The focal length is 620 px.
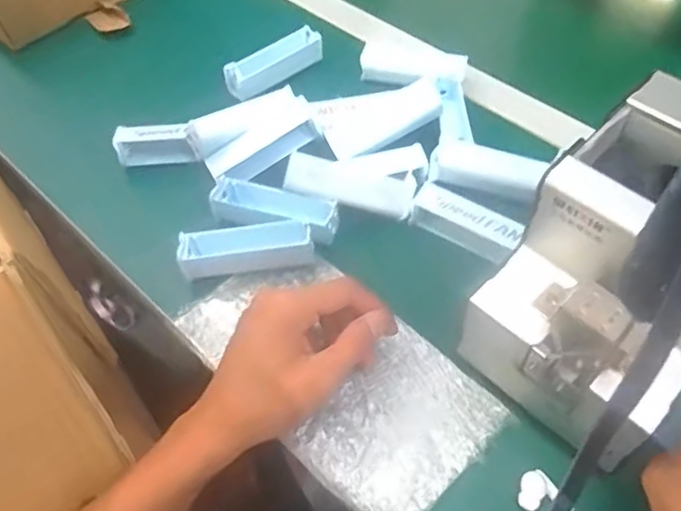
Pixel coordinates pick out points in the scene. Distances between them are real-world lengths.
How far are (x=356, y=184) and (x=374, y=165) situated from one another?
0.03m

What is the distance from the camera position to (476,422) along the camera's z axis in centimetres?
41.1

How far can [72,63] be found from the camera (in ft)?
2.41

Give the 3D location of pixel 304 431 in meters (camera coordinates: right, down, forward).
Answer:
(-0.024, 0.116, 0.405)

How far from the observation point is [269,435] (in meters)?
0.38

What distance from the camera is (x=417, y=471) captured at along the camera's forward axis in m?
0.39

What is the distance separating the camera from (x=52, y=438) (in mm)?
406

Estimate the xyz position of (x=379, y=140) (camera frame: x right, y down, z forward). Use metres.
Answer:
(0.034, -0.099, 0.531)

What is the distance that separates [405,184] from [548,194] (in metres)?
0.17

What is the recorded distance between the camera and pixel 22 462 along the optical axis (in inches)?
15.74

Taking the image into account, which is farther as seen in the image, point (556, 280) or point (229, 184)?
point (229, 184)

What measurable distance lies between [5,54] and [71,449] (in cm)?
51.7

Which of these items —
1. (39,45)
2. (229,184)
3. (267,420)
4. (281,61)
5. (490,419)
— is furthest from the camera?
(39,45)

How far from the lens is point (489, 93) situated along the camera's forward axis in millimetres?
603

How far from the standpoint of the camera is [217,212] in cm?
50.6

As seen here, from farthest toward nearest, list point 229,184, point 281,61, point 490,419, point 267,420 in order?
point 281,61, point 229,184, point 490,419, point 267,420

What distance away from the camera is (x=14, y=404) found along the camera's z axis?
39.2 centimetres

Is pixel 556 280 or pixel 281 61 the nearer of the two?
pixel 556 280

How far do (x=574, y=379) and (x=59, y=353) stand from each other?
317 mm

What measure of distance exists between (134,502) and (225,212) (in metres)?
0.23

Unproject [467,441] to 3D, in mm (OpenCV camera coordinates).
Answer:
(84, 122, 404)

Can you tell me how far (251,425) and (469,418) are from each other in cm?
14.6

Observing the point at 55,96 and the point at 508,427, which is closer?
the point at 508,427
